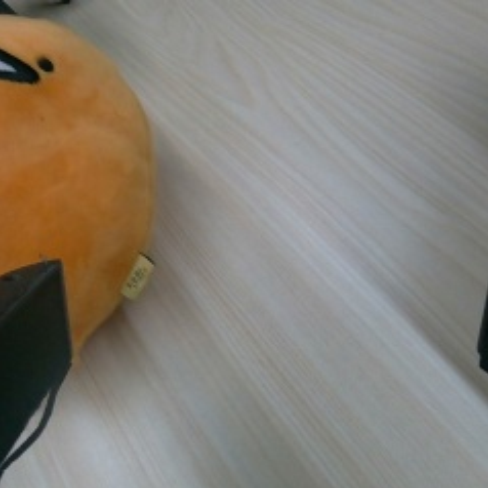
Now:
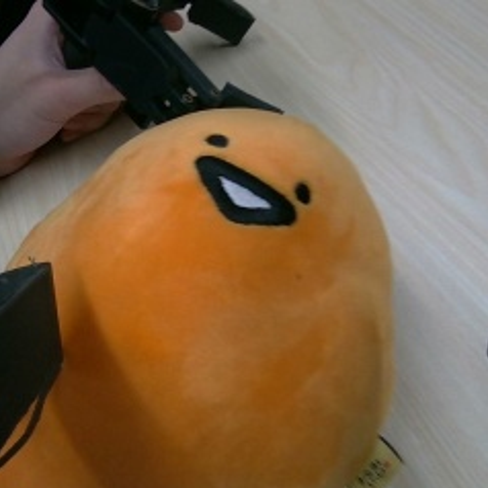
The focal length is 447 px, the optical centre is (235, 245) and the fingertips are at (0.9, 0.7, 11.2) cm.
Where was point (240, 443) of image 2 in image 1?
out of view
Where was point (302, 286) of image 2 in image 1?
[45, 125]
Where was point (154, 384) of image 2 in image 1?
out of view
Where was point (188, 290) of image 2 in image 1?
out of view
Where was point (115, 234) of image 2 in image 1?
out of view
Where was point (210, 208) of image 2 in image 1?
out of view
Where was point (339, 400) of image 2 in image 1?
[84, 206]
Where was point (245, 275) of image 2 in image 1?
out of view
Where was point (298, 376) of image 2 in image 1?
[43, 182]
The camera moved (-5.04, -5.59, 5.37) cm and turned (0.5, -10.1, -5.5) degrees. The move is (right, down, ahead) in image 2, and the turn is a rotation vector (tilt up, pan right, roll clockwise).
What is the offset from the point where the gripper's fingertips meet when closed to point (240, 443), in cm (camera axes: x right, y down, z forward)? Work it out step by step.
Match in image 1: out of view, so can't triangulate
Depth by eye ≈ 9.8 cm
Right of the camera = (x − centre x) × depth ÷ focal length = (240 − 235) × 9.8 ÷ 447 = 0.1 cm
Down from the camera = (y − centre y) × depth ÷ focal length = (443 − 245) × 9.8 ÷ 447 = 4.3 cm
Offset = (right, down, depth) − fingertips = (0.1, 4.3, 9.8) − (0.9, 0.7, 11.2) = (-0.8, 3.6, -1.4) cm
Between the fingers? no
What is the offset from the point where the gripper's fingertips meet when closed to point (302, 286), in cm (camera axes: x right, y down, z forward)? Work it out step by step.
Match in image 1: (45, 125)
Lens distortion: small
Corrected for the turn = (45, 125) rotated by (-0.5, 10.1, 5.5) degrees = (144, 122)
Disparity in y = 122 − 286 = -164 px
Pixels from centre = 122 − 245 = -123 px
Depth = (focal length × move down − pixels from centre × move ahead) ÷ disparity = (447 × (-5.59) − (-123) × 5.37) ÷ (-164) = (-2498.73 − (-660.51)) ÷ (-164) = -1838.22 ÷ (-164) = 11.2 cm
Right of the camera = (x − centre x) × depth ÷ focal length = (302 − 235) × 11.2 ÷ 447 = 1.7 cm
Down from the camera = (y − centre y) × depth ÷ focal length = (286 − 245) × 11.2 ÷ 447 = 1.0 cm
Offset = (right, down, depth) − fingertips = (1.7, 1.0, 11.2) − (0.9, 0.7, 11.2) = (0.8, 0.3, 0.0) cm
Between the fingers? yes
